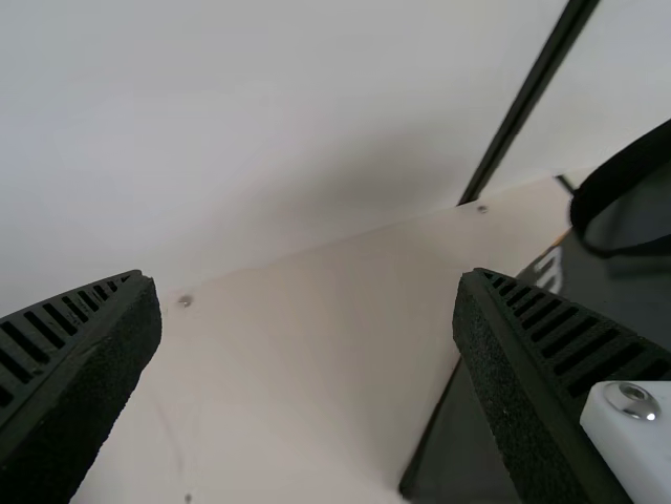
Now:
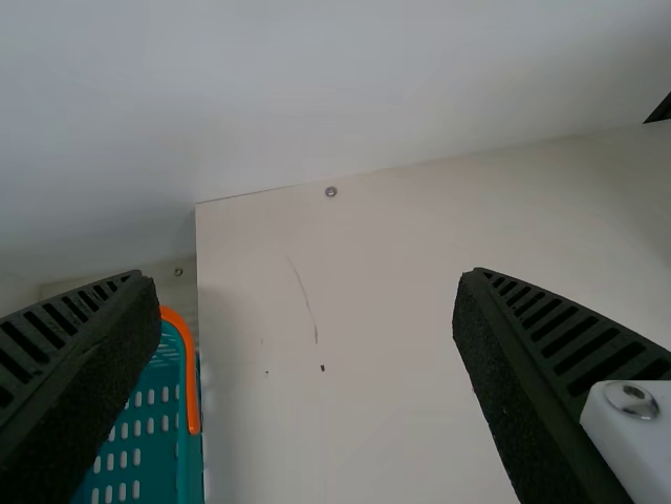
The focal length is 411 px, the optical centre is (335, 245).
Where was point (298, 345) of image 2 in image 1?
[158, 482]
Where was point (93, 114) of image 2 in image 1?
out of view
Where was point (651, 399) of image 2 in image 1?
on the gripper
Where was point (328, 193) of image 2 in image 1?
[184, 303]
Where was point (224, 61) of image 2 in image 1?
[39, 208]
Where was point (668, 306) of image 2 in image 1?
hidden
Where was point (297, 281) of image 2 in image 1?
[153, 408]
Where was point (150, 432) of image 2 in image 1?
out of view
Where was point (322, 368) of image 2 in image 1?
[186, 501]
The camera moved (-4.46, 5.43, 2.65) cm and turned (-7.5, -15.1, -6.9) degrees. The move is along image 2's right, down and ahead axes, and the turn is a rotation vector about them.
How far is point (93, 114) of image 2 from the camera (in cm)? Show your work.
Same point in image 1: out of view, so can't triangulate
Depth by eye ≈ 35.8 cm
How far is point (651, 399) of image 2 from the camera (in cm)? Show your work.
Same point in image 1: it moves with the camera, so can't triangulate
Depth by eye ≈ 6.1 cm
